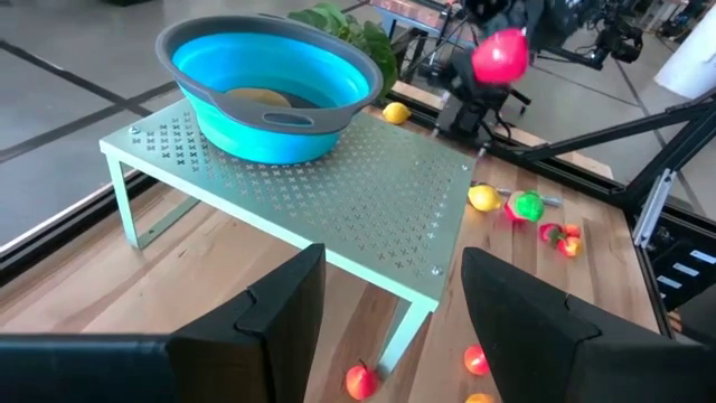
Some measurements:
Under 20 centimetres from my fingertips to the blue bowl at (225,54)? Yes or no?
no
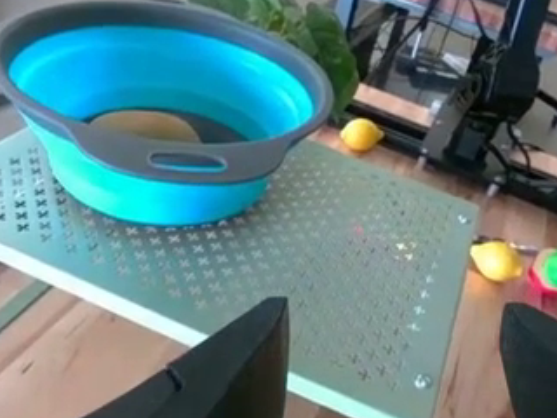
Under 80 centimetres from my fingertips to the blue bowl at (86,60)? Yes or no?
yes
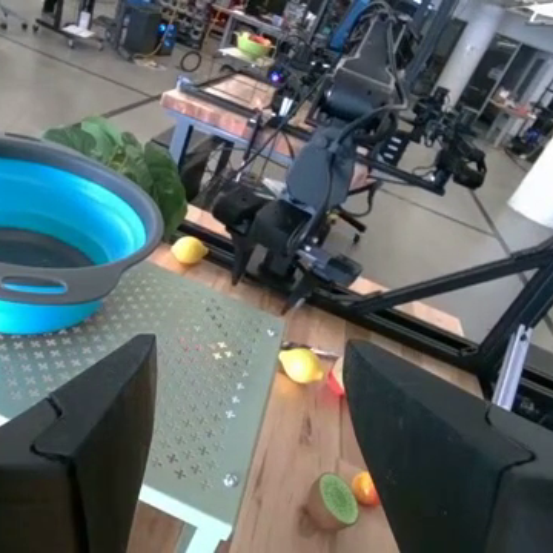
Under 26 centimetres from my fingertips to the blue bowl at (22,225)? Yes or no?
no
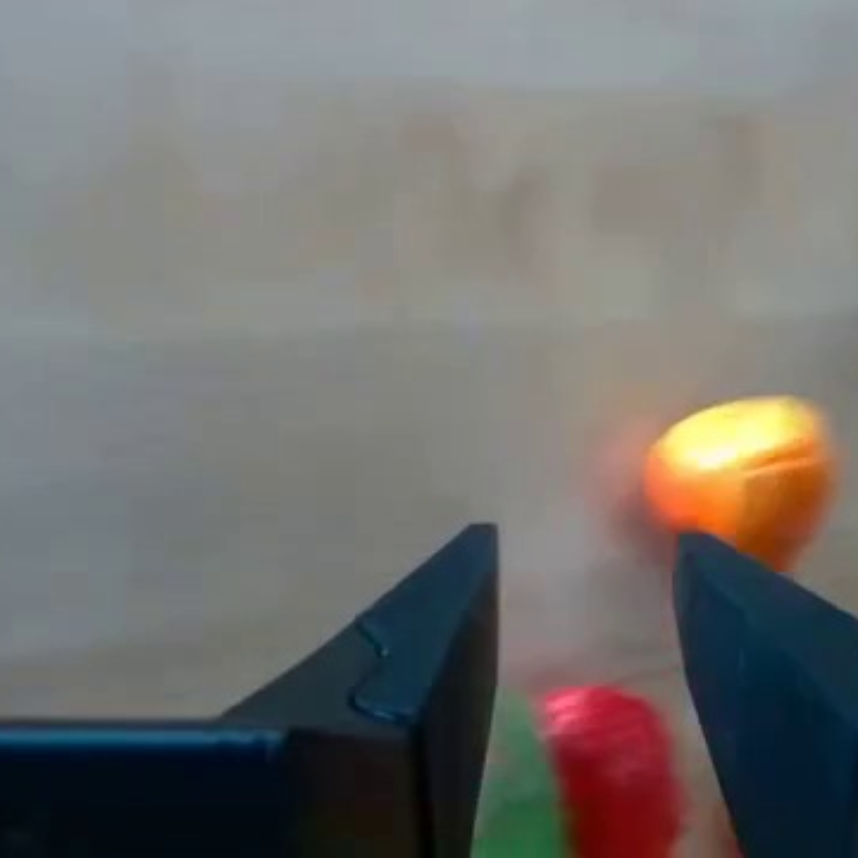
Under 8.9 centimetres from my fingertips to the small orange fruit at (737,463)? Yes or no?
yes
